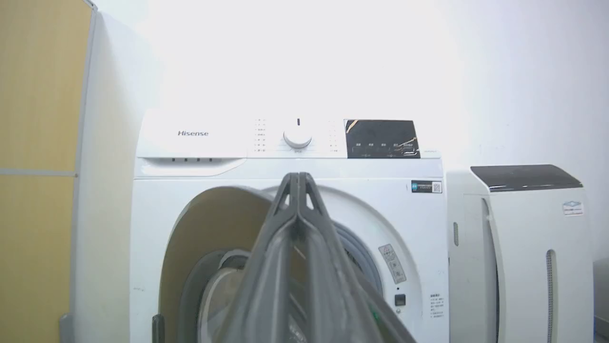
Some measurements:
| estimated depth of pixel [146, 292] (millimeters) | 398 |
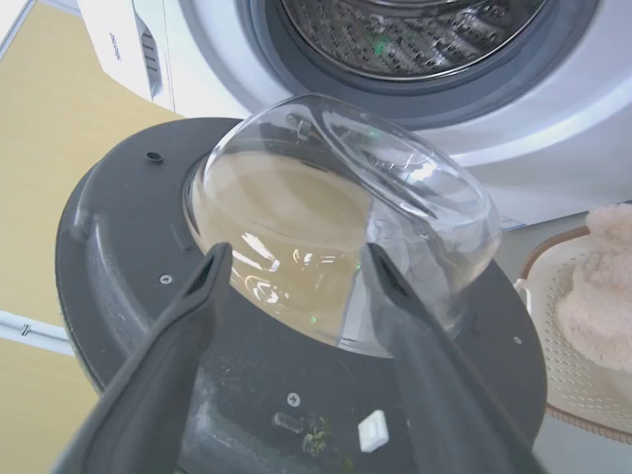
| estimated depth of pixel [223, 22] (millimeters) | 367 |
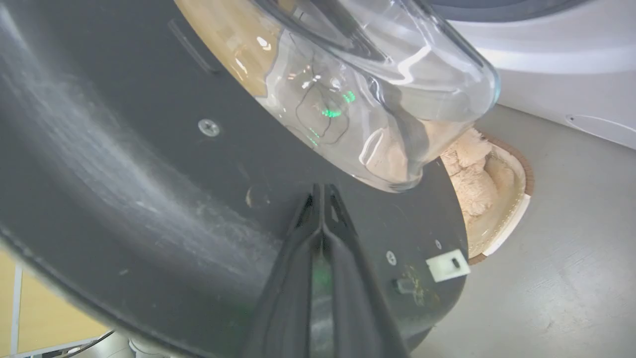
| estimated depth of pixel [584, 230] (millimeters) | 407 |
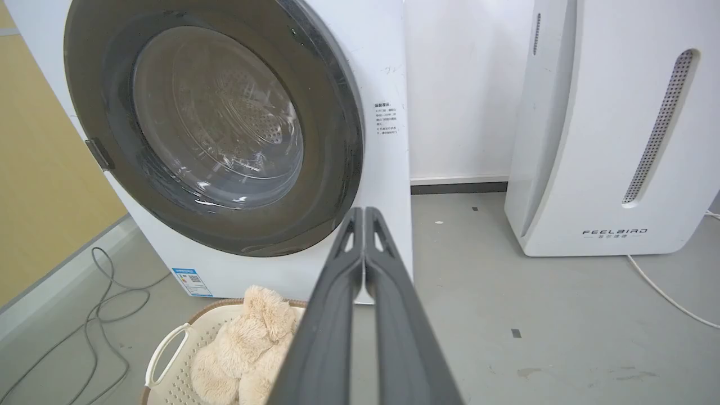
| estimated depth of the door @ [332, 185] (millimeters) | 424 |
